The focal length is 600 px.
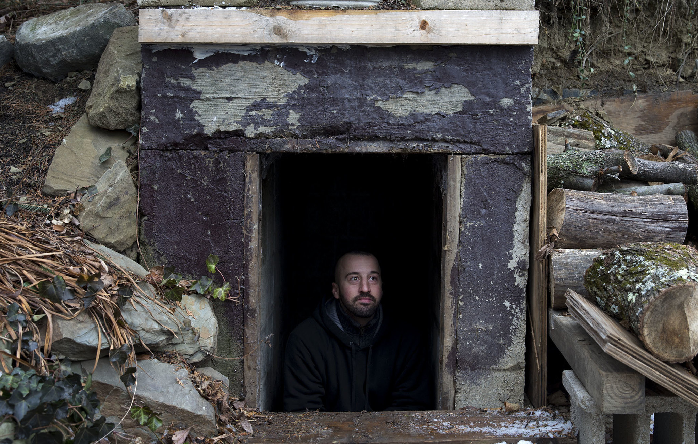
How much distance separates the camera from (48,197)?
141 inches

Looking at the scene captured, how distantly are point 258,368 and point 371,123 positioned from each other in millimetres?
1728

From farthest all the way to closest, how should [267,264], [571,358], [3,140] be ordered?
[267,264] > [3,140] > [571,358]

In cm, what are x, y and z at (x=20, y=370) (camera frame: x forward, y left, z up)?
(253, 135, -61)

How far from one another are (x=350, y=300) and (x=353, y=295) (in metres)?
0.05

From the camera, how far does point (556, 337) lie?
3.53 metres

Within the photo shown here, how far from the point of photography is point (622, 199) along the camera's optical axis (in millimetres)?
3617

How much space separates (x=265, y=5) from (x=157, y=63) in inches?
28.4

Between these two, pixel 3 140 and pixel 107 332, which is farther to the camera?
pixel 3 140

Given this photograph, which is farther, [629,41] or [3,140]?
[629,41]

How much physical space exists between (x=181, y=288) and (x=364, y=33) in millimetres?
1822

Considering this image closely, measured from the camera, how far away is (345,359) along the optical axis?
4834 mm

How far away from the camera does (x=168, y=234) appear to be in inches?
146

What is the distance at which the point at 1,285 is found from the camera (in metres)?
2.78

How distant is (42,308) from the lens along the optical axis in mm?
2809

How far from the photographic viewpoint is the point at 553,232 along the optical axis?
11.7ft

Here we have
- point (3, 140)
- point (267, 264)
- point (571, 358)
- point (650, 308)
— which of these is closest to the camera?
point (650, 308)

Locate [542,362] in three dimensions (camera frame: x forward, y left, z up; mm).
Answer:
(3712, -1196, -864)

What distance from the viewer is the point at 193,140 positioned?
11.9ft

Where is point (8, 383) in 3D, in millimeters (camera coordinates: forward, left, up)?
(2390, 1317, -623)

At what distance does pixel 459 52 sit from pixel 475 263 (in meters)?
1.28

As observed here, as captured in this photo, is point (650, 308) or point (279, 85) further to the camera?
point (279, 85)

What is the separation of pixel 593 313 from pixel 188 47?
8.72 ft
